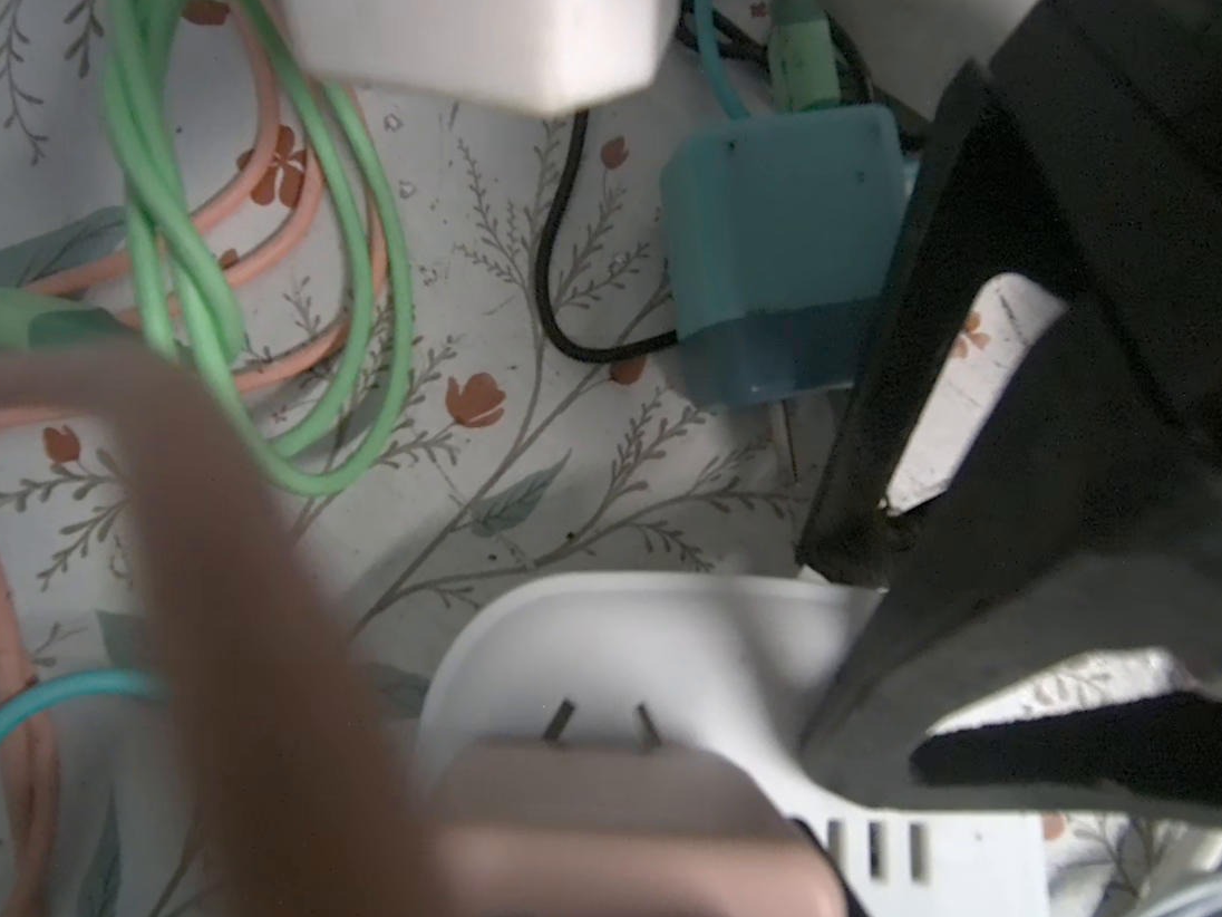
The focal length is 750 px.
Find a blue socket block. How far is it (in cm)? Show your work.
Pixel: (786, 201)
Opposite edges: (775, 115), (800, 392)
Apparent size = √((800 - 775)² + (392 - 115)²) = 278 px
Actual size ≈ 4.5 cm
Distance = focal length · actual size / apparent size = 750 · 4.5 / 278 = 12.1 cm
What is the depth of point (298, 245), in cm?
15.2
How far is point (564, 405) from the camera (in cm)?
15.1
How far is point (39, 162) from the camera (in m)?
0.149
